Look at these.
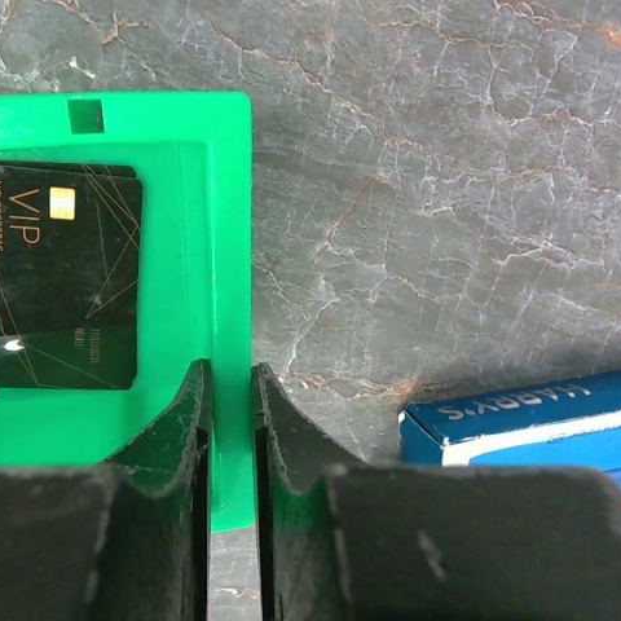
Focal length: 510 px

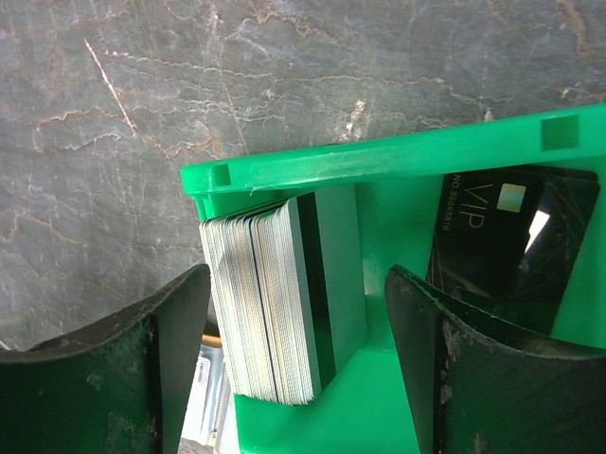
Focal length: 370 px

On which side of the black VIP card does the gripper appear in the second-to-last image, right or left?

Right.

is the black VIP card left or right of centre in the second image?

Right.

